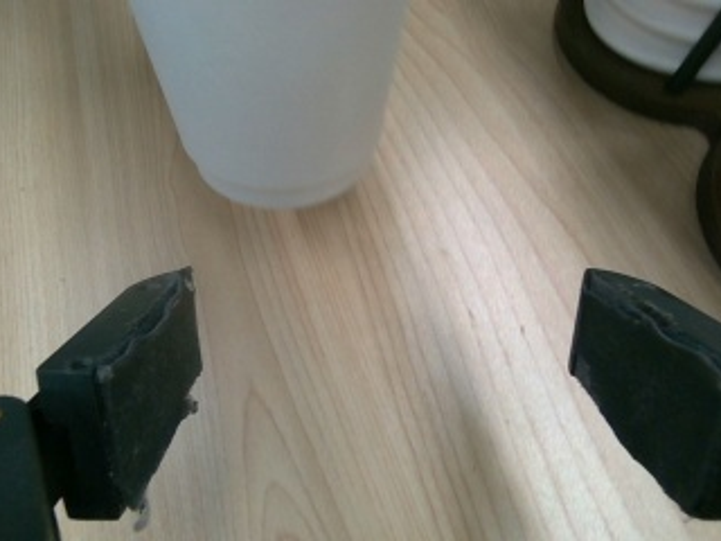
Is point x=147, y=291 at a shallower depth than point x=336, y=451?
Answer: Yes.
Camera-to-point x=354, y=251 range in inches?
Answer: That's 7.2 inches.
How much depth separates point x=291, y=34 from point x=255, y=488 in inches?
Answer: About 1.4 inches.
how far away is point x=55, y=282 from the camera in this shot
(in inches)
Answer: Roughly 7.5 inches from the viewpoint.
What's the distance to point x=246, y=327 from the camera position in inches?
Answer: It's roughly 6.9 inches from the lens.
how far is point x=354, y=251 from point x=246, y=327 in real life
(in inches)
Answer: roughly 1.9 inches
Point x=336, y=451 is how far from point x=55, y=282 in inches?
Answer: ~5.1 inches
